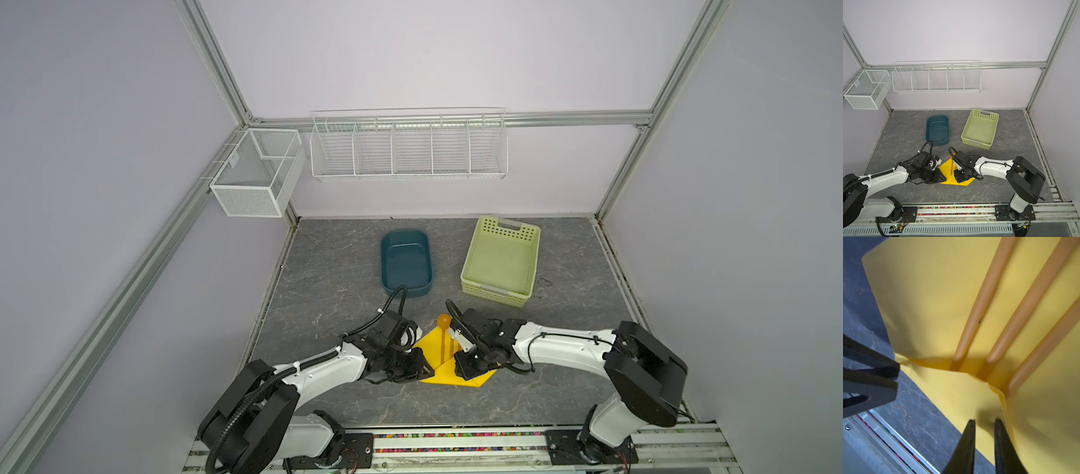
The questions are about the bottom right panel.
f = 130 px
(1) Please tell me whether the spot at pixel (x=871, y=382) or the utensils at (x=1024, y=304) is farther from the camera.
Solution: The spot at pixel (x=871, y=382).
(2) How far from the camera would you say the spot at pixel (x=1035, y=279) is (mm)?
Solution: 65 millimeters.
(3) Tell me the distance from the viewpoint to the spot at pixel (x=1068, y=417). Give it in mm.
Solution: 76 millimeters.
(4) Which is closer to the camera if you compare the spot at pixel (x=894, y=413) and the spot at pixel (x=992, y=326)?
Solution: The spot at pixel (x=992, y=326).
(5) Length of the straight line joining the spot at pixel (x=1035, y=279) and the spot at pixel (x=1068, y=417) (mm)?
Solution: 82 millimeters.
